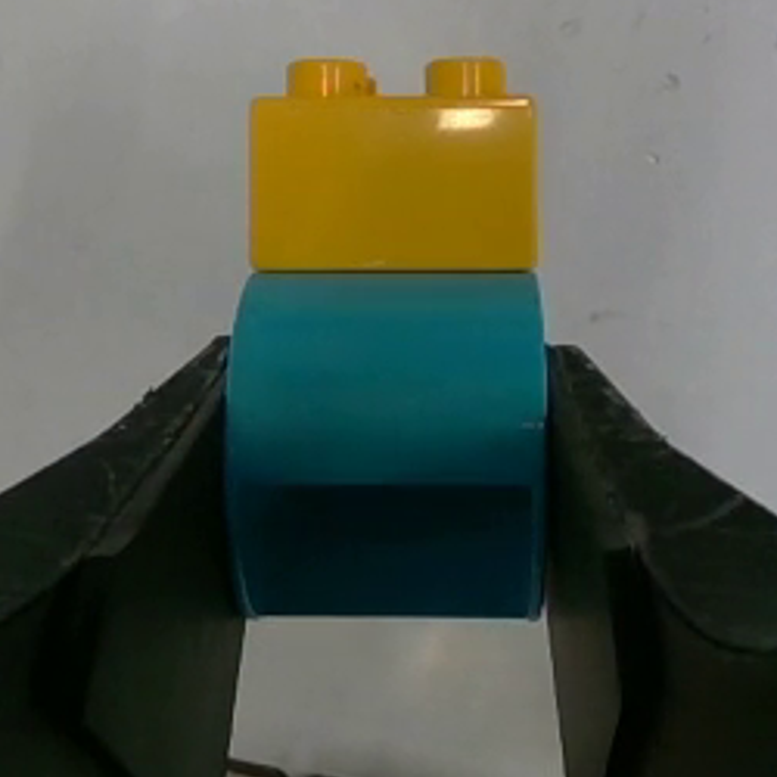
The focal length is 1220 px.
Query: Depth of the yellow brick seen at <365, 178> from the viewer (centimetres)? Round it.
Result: roughly 13 cm
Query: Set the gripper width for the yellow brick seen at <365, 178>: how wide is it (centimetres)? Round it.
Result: roughly 2 cm
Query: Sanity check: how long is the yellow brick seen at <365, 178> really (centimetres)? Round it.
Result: roughly 3 cm
